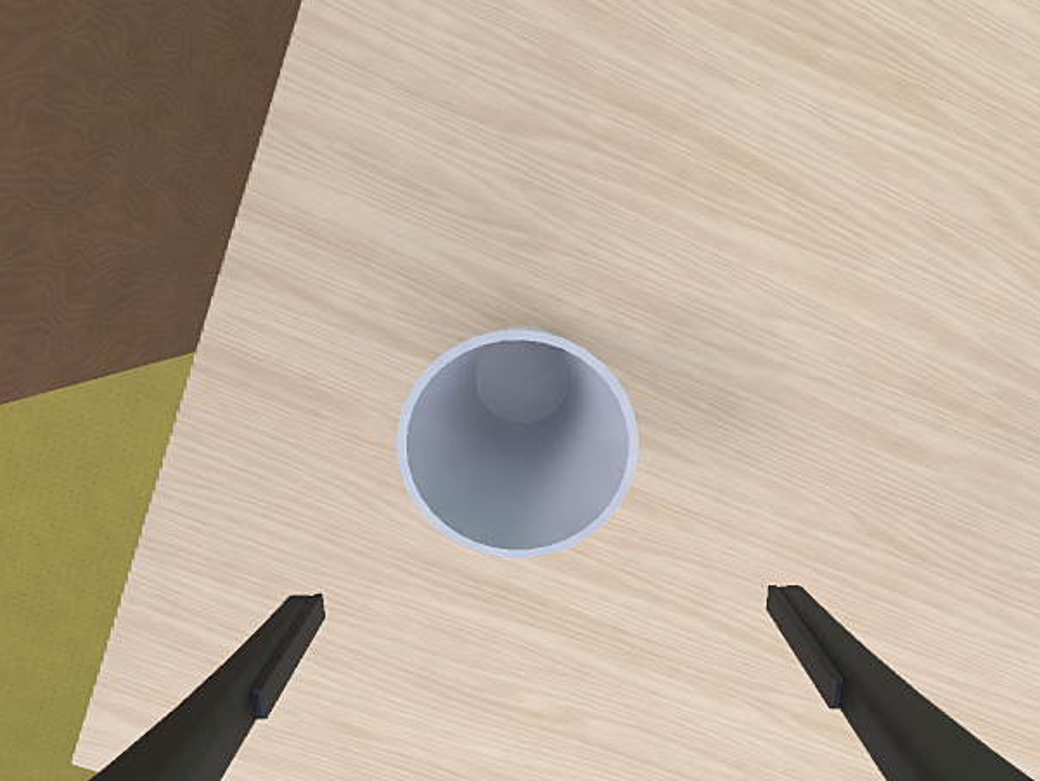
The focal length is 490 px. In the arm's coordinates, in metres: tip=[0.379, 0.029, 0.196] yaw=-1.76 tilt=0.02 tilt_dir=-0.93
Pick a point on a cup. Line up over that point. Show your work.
Cup: pixel (518, 444)
Where the gripper would land: (536, 406)
Gap right in the image ≈ -0.009 m
Gap up in the image ≈ -0.011 m
Image right, in the arm's axes = (cos(yaw), sin(yaw)) = (cos(-1.76), sin(-1.76)) = (-0.188, -0.982)
Image up, in the arm's axes = (-sin(yaw), cos(yaw)) = (0.982, -0.188)
Move = gap right × image right + gap up × image up = -0.009 × (-0.188, -0.982) + (-0.011) × (0.982, -0.188) = (-0.009, 0.011) m
Goal = tip + move = (0.379, 0.029) + (-0.009, 0.011) = (0.370, 0.040) m
Distance to move = √((-0.009)² + 0.011²) = 0.014 m
Already lined up (within 0.02 m)? 0.014 < 0.02, so yes
